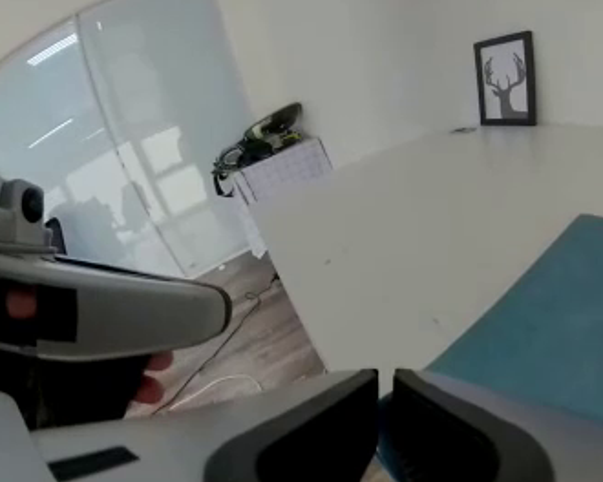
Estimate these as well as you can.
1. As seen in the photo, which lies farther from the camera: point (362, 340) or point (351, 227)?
point (351, 227)
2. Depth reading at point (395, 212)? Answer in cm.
29.0
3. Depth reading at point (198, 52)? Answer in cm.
193.9
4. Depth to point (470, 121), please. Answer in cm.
58.9
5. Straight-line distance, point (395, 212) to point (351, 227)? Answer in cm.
5.1
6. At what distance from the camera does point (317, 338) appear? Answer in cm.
17.3
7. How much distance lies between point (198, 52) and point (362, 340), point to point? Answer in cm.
247.6
